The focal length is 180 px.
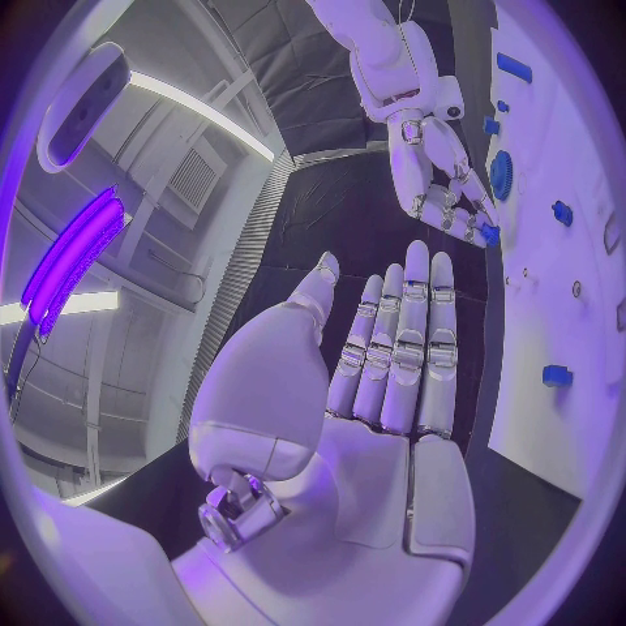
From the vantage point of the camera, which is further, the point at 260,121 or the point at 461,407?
the point at 260,121

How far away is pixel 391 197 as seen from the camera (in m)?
0.799

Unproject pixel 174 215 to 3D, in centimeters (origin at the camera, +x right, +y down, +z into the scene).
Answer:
(-168.3, -93.2, 160.9)

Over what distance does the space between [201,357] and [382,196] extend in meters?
1.737

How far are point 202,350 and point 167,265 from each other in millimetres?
1054

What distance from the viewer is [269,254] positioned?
1.199 metres

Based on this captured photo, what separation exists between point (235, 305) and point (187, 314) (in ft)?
2.822

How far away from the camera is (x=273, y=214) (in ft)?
4.537

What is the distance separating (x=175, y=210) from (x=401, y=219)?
7.650 feet

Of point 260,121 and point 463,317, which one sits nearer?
point 463,317

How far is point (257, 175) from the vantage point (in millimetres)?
1777

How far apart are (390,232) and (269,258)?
31.49 inches

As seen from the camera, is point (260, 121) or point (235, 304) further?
point (260, 121)

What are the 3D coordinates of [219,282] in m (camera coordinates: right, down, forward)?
(-0.933, -0.243, 1.581)

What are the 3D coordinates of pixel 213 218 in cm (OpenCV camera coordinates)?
(-128.9, -96.2, 191.3)

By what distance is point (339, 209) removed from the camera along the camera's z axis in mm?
955

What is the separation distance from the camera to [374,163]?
2.985ft

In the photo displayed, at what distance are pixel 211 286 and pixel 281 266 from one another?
991mm

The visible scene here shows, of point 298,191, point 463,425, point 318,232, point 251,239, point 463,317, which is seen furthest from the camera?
point 251,239

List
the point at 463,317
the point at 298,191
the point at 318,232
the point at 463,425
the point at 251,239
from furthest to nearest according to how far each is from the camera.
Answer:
1. the point at 251,239
2. the point at 298,191
3. the point at 318,232
4. the point at 463,317
5. the point at 463,425

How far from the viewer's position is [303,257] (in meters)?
1.020

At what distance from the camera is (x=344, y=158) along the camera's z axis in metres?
1.045

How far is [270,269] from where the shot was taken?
1142mm
